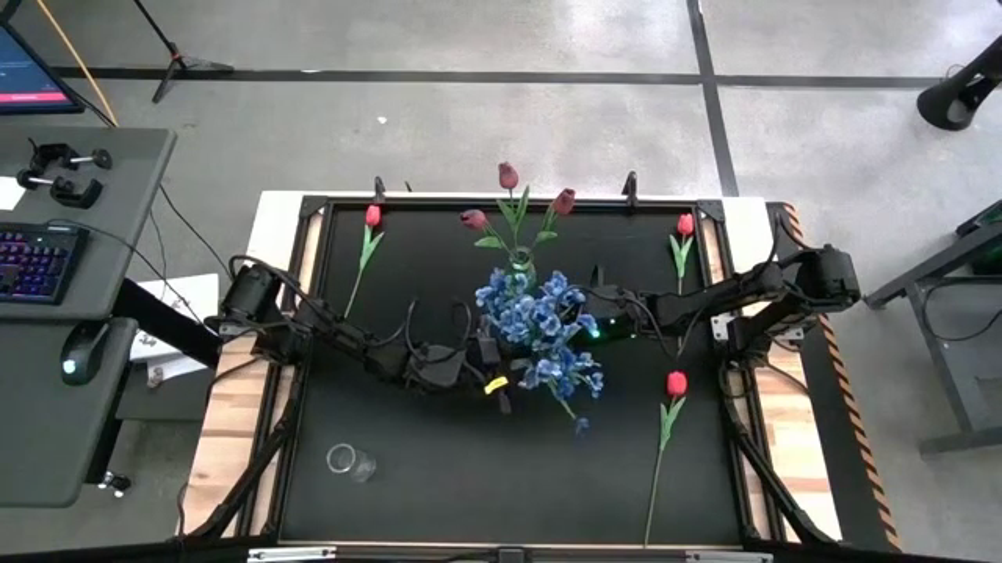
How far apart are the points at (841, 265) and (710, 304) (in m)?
0.177
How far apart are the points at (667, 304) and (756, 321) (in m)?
0.179
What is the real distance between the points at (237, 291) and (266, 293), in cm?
3.7
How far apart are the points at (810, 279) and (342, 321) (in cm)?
67.6
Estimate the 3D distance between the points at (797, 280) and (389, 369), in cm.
64.1
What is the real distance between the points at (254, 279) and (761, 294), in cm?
70.4
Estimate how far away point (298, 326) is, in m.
0.683
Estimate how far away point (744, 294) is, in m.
0.719
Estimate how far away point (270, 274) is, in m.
0.705
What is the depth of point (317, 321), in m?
0.694
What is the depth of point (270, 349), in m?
0.894
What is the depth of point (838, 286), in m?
0.666
